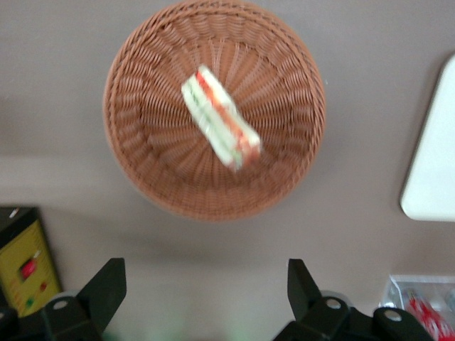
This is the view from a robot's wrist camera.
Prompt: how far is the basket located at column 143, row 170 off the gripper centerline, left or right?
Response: Left by 0.113 metres

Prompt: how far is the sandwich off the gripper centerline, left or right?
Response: Right by 0.003 metres

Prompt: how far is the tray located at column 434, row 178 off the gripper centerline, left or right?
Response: Right by 0.347 metres

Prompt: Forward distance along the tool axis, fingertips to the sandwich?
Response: 0.175 metres

